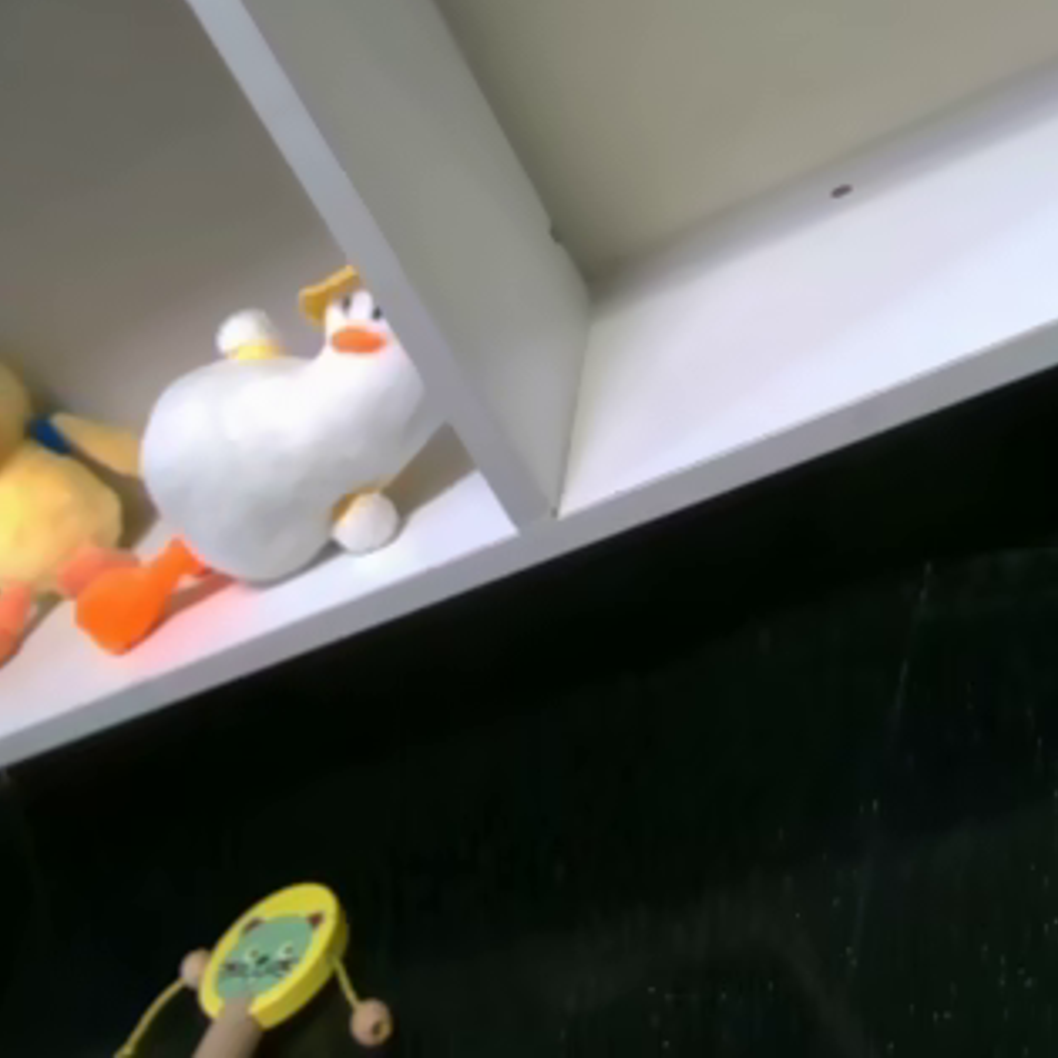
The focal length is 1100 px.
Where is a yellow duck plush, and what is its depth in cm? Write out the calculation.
Position in the image: (28, 505)
Edges: (18, 377), (18, 646)
Apparent size = 646 - 377 = 269 px
Physical size: about 11.9 cm
Depth = focal length * physical size / apparent size = 1100 * 11.9 / 269 = 48.7 cm
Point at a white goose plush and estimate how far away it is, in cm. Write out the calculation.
Position in the image: (280, 438)
Edges: (194, 369), (281, 577)
Apparent size = sqrt((281 - 194)^2 + (577 - 369)^2) = 225 px
Physical size: about 7.6 cm
Depth = focal length * physical size / apparent size = 1100 * 7.6 / 225 = 37.2 cm
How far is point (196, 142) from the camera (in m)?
0.449
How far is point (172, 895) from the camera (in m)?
0.422
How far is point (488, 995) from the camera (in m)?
0.310
